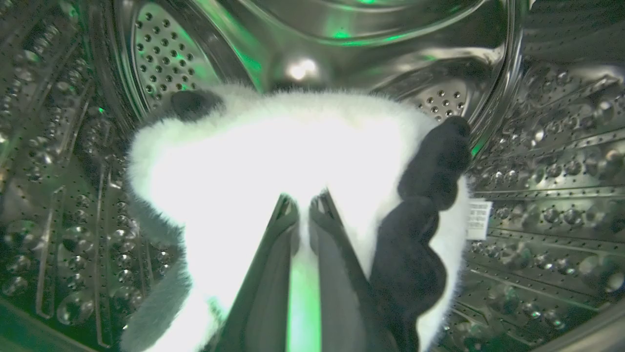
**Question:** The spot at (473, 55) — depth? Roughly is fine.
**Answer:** 12 inches

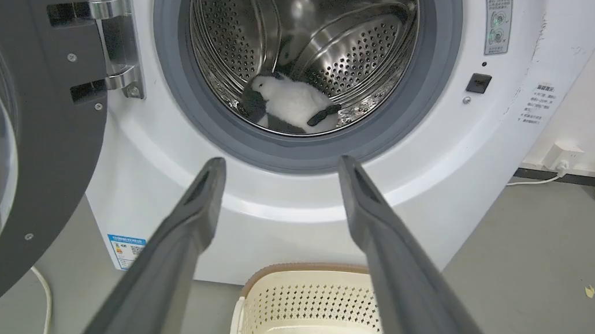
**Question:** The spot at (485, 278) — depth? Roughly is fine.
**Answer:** 27 inches

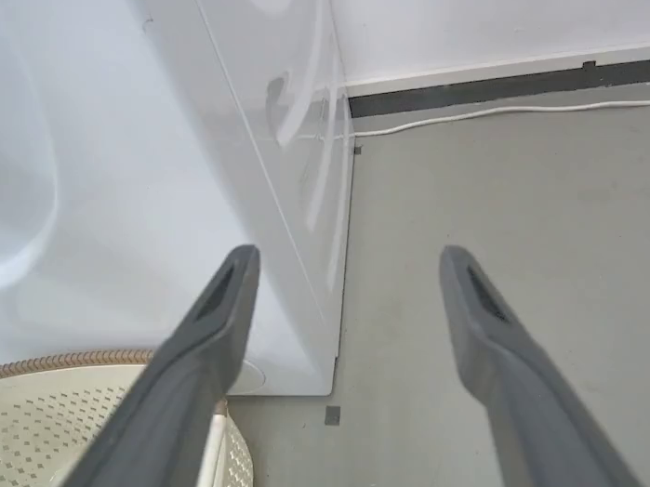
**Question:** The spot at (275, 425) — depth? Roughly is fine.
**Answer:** 20 inches

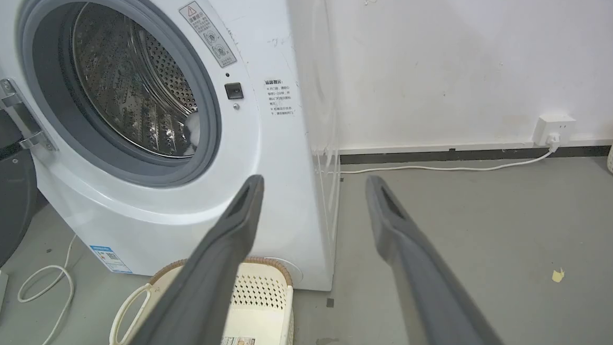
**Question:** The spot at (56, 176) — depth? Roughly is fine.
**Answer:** 19 inches

